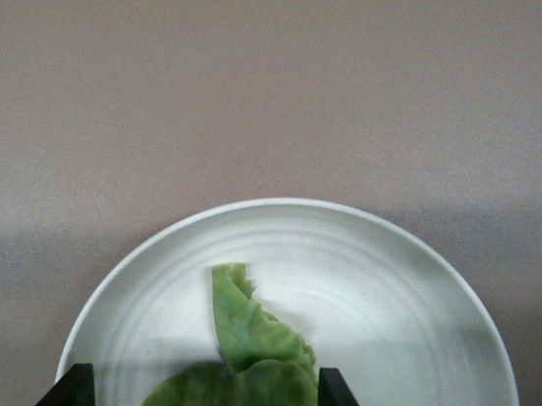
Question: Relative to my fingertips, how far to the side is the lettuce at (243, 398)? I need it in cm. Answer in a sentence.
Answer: Centering the tool tip on the lettuce at (243, 398) calls for a sideways translation of 1.6 centimetres right.

